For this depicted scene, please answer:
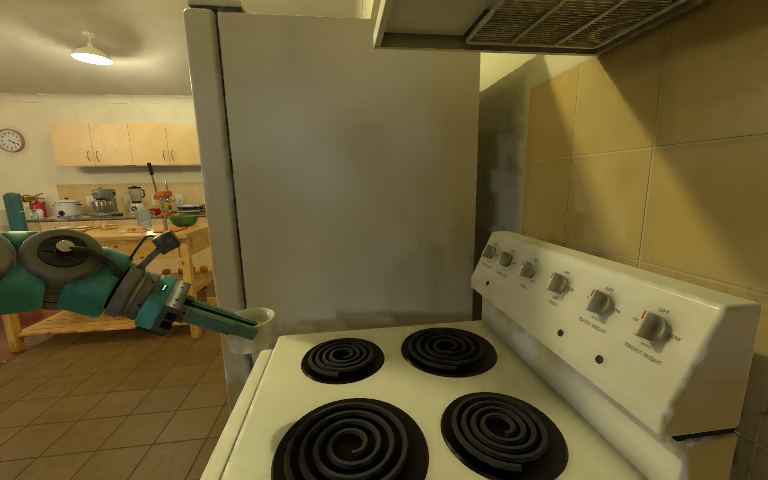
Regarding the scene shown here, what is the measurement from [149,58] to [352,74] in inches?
155.08

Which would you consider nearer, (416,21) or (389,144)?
(416,21)

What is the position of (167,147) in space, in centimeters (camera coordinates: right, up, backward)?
(-286.0, 122.2, -422.4)

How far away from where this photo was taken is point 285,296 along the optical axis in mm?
951

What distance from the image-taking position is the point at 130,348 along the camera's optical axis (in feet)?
8.38

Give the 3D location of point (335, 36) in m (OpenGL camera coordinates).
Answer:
(-0.128, 0.539, -0.847)

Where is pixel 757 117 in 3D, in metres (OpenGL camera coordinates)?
(0.498, 0.163, -0.426)

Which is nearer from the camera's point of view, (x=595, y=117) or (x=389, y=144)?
(x=595, y=117)

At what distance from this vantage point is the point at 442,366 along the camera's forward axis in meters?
0.65

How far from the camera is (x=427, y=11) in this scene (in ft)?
1.77

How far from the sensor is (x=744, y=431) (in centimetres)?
45.4

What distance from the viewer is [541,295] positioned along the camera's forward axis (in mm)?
593

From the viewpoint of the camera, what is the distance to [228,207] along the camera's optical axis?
88.7 centimetres

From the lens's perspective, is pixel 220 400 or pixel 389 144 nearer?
pixel 389 144

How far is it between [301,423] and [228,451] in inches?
4.78

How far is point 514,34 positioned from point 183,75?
4.51m

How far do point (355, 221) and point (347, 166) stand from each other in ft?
0.52

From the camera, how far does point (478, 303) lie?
4.459 ft

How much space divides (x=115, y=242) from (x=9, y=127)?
3659 millimetres

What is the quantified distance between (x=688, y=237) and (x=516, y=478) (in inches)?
18.11

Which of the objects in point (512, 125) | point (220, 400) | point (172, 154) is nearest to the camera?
point (512, 125)

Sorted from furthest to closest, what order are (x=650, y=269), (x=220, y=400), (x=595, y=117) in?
1. (x=220, y=400)
2. (x=595, y=117)
3. (x=650, y=269)

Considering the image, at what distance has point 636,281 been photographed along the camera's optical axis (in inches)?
17.13
